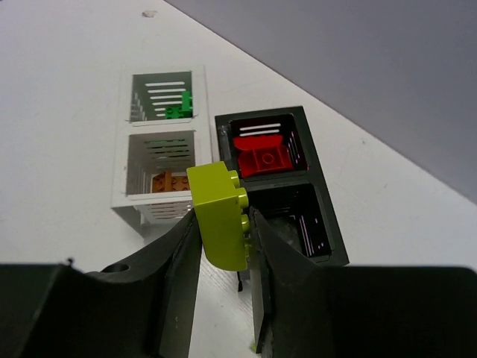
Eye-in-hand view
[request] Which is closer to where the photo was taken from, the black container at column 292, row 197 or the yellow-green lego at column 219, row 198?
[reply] yellow-green lego
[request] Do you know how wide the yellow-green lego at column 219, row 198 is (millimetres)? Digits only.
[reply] 20
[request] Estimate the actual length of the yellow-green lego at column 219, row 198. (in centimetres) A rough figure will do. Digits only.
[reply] 5
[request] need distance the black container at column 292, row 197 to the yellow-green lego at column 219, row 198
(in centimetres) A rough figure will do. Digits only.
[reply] 23
